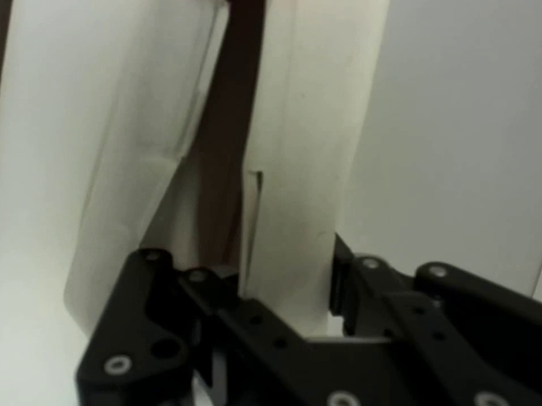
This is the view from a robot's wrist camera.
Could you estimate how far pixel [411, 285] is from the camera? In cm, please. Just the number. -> 12.6
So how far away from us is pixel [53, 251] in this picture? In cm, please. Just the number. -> 15.0
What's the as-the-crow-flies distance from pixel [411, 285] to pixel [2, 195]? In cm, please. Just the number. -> 13.9
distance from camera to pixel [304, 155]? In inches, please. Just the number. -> 4.8
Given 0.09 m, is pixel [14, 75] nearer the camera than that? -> No
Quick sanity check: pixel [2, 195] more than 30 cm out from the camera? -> No
